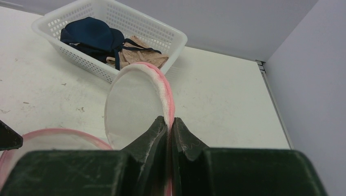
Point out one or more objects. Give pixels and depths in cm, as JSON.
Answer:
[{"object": "navy bra", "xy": [91, 33], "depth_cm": 52.9}, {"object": "beige bra", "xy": [139, 55], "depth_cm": 52.8}, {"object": "table", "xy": [228, 93], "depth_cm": 58.5}, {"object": "basket", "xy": [180, 38], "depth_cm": 54.1}]

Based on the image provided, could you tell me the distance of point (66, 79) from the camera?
1.572ft

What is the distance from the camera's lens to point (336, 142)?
44.0 cm

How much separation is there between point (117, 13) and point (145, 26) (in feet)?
0.341

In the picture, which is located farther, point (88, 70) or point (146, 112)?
point (88, 70)

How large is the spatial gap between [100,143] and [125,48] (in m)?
0.279

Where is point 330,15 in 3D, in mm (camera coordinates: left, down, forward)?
(-466, -240, 515)

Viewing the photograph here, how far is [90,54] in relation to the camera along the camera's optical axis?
19.66 inches

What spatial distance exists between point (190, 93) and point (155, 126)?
1.443ft

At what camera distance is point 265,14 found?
1.978ft

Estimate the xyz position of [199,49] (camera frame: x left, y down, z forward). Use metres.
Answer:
(-0.112, -0.197, 0.719)

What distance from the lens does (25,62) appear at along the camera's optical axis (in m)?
0.483

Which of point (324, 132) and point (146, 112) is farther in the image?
point (324, 132)

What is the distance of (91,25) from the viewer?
54.0 cm

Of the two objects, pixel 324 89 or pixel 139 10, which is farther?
pixel 139 10

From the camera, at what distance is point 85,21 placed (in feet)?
1.755

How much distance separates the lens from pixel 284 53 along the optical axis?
2.189 feet

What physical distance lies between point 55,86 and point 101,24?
0.794ft
